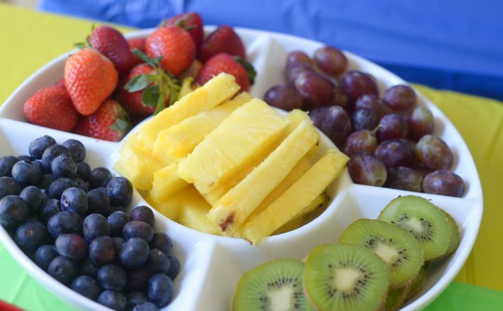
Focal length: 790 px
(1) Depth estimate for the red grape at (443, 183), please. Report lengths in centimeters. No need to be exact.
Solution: around 47 centimetres
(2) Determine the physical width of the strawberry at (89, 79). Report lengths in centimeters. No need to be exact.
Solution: around 3 centimetres
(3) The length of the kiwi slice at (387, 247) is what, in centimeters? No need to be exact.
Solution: around 4 centimetres
